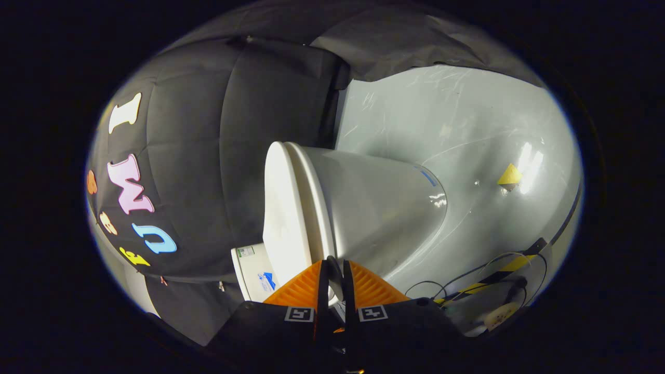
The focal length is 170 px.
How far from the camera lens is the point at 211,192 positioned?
2.050 ft

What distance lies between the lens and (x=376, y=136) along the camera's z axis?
0.590m

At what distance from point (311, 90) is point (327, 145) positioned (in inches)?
13.65

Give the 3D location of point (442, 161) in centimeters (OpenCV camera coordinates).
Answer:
(28.9, -10.1, 39.7)

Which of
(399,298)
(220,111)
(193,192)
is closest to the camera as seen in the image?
(399,298)

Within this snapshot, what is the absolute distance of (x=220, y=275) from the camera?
3.074ft

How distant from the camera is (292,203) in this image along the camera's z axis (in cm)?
16.6

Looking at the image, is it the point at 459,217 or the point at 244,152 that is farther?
the point at 244,152

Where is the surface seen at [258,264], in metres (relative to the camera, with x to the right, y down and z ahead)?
(-0.256, 0.264, 0.469)

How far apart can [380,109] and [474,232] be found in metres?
0.561

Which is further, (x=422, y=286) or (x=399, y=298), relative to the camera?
(x=422, y=286)

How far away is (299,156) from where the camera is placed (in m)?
0.194

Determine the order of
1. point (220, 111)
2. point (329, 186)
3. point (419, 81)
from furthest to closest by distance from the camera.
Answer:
point (220, 111)
point (419, 81)
point (329, 186)

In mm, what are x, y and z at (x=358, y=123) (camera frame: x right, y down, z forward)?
(89, -342, 660)

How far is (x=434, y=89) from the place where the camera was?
0.359 meters

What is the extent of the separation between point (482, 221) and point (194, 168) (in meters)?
1.000

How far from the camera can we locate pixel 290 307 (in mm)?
65

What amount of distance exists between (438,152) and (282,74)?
0.661 metres

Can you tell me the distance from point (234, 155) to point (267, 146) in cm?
15.0

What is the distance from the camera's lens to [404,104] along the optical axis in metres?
0.460

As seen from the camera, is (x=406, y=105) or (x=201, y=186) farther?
(x=201, y=186)

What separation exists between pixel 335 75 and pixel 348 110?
0.240 metres

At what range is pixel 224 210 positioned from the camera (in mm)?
717
